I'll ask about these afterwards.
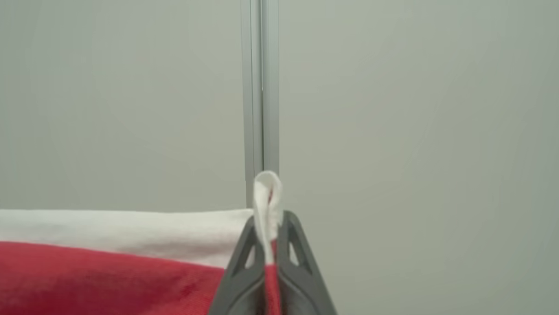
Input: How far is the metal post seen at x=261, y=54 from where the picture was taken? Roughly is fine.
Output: 68 cm
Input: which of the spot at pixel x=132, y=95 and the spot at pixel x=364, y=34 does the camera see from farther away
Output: The spot at pixel x=132, y=95
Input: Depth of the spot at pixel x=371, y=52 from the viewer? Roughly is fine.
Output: 63 cm
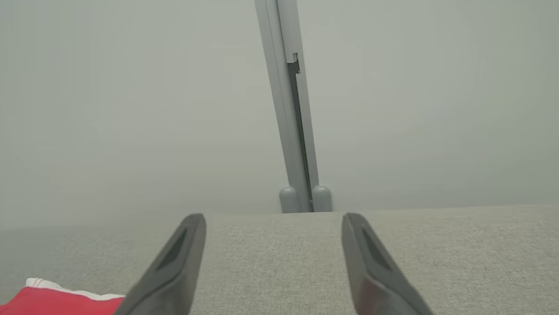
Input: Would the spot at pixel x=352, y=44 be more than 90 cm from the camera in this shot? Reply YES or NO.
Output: NO
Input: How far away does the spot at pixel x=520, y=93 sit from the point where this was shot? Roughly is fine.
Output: 57 cm
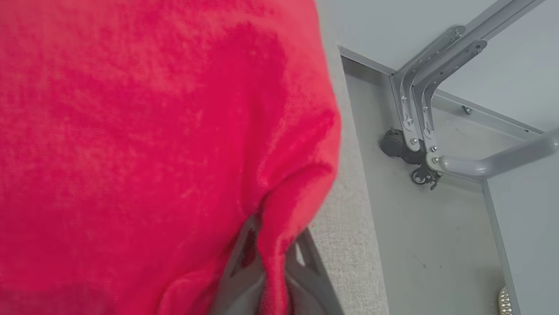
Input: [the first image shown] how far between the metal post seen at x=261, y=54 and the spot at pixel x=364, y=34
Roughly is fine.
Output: 19 cm
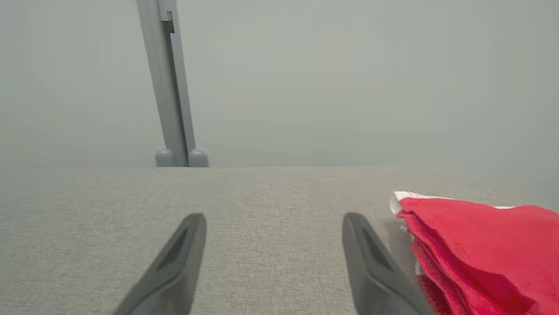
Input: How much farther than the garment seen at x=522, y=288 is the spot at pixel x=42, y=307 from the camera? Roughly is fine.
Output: 5 cm
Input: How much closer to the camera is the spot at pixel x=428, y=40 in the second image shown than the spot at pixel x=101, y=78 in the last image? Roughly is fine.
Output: 10 cm
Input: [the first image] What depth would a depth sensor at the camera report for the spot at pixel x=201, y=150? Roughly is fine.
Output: 71 cm
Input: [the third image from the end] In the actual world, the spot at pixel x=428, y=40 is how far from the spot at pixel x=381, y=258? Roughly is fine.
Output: 56 cm
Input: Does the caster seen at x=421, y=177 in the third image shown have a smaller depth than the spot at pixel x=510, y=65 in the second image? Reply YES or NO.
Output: NO
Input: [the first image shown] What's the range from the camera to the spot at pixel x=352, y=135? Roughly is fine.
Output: 64 cm
